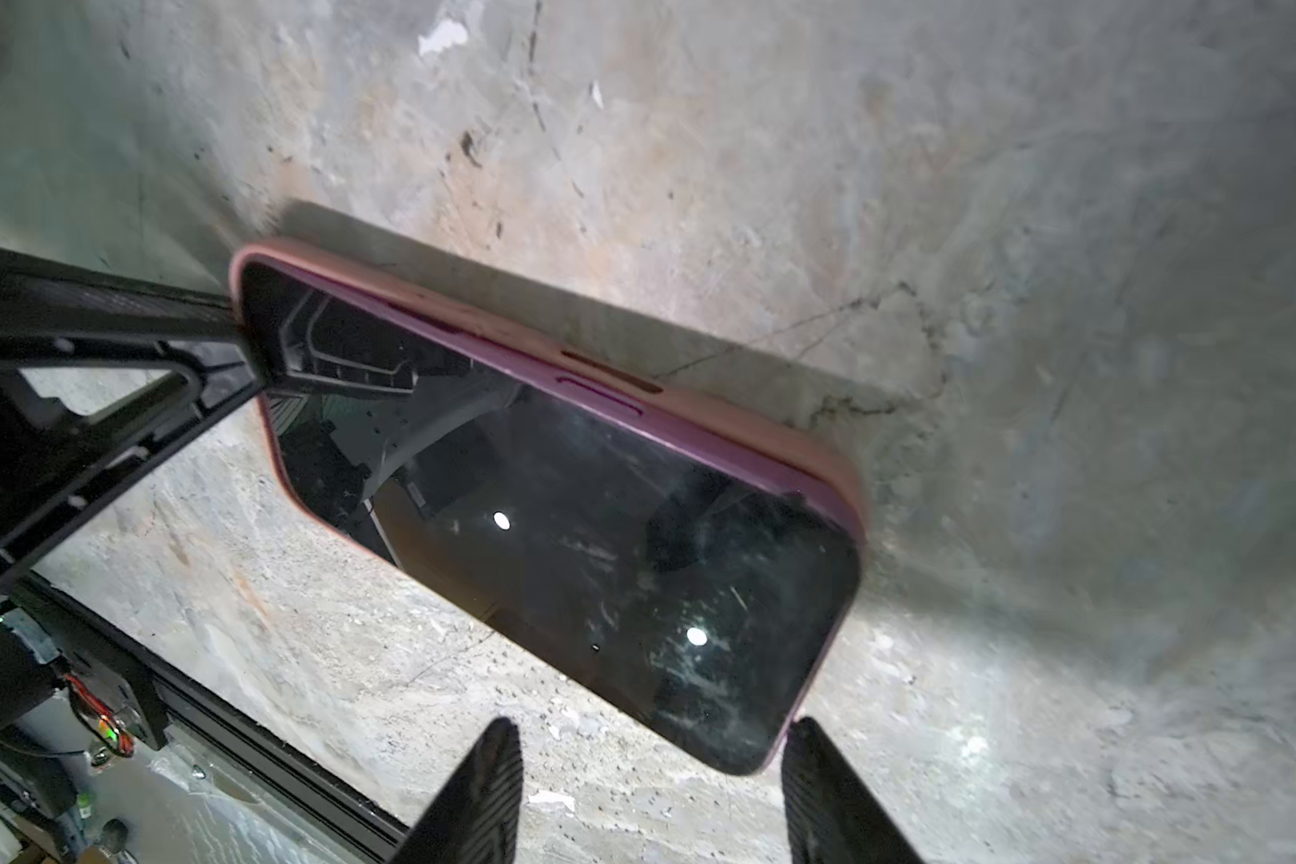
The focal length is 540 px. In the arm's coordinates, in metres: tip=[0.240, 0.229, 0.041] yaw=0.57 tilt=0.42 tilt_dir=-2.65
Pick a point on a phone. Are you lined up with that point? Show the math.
Phone: at (619, 516)
Spot straight below the gripper: (683, 663)
Gap right in the picture ≈ -0.014 m
Gap up in the picture ≈ 0.029 m
Picture right, in the arm's axes = (cos(yaw), sin(yaw)) = (cos(0.57), sin(0.57)) = (0.842, 0.540)
Picture up, in the arm's axes = (-sin(yaw), cos(yaw)) = (-0.540, 0.842)
Move = gap right × picture right + gap up × picture up = -0.014 × (0.842, 0.540) + 0.029 × (-0.540, 0.842) = (-0.027, 0.017) m
Target = tip + move = (0.240, 0.229) + (-0.027, 0.017) = (0.213, 0.246) m
Distance to move = √((-0.027)² + 0.017²) = 0.032 m
Lined up (within 0.02 m)? 0.032 ≥ 0.02, so no
